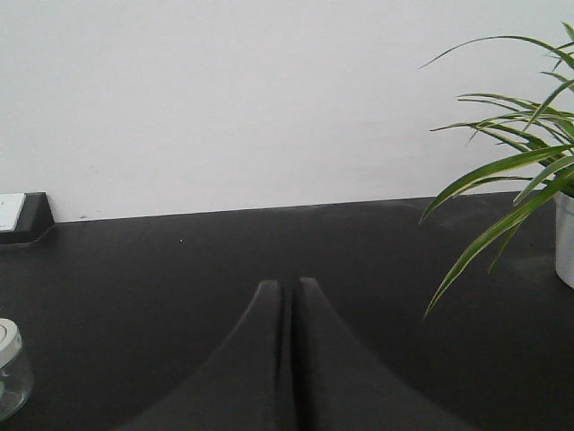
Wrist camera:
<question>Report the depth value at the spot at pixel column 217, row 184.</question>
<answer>35.4 inches.</answer>
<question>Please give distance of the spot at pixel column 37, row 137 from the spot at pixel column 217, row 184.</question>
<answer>13.8 inches.</answer>
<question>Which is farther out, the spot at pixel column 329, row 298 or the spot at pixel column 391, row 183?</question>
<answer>The spot at pixel column 391, row 183.</answer>
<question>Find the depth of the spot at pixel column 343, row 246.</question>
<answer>29.4 inches.</answer>
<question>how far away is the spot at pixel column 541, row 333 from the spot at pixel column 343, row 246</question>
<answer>12.3 inches.</answer>
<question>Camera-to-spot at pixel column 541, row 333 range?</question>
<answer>20.6 inches.</answer>
